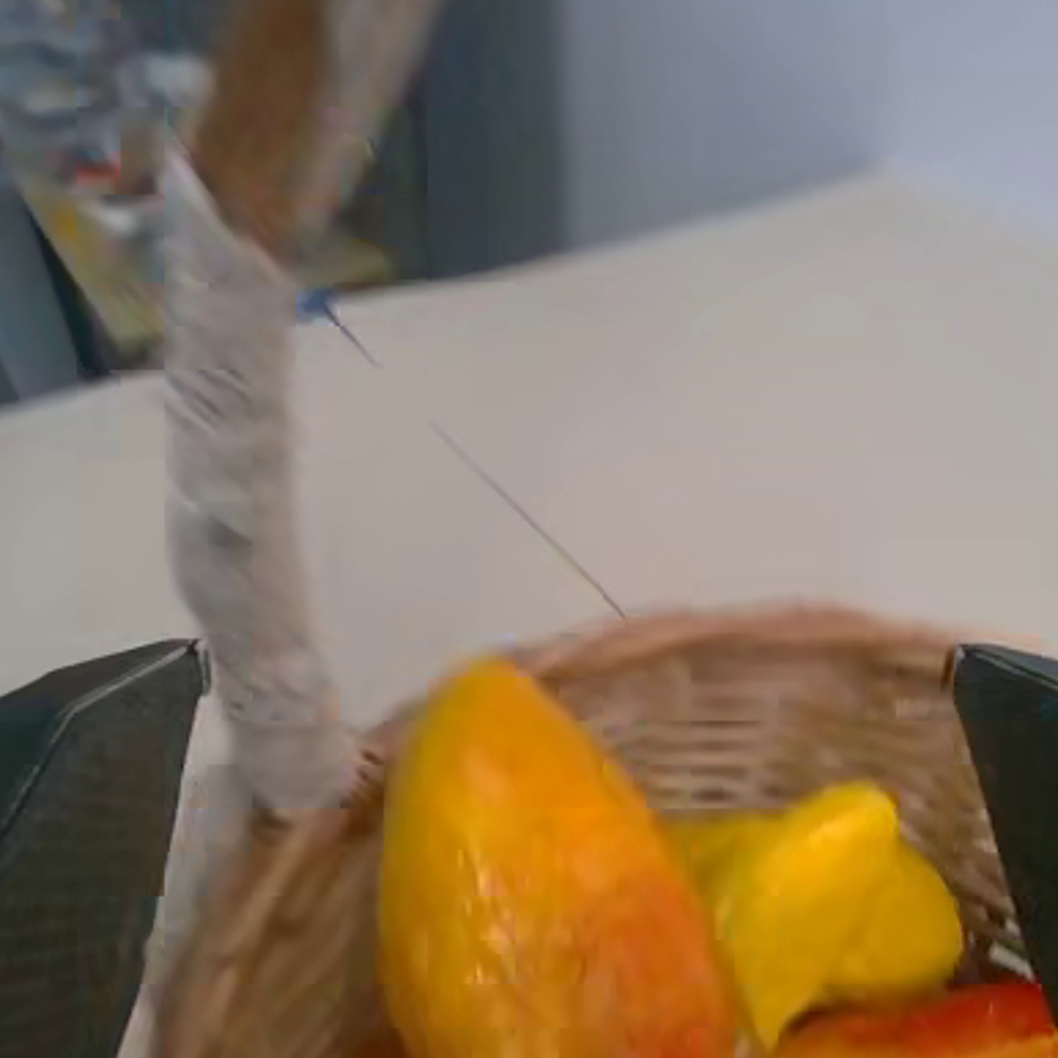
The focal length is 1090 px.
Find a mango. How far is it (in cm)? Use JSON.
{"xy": [557, 988], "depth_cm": 14.1}
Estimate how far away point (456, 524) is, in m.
0.435
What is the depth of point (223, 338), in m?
0.114
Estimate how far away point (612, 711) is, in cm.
22.4
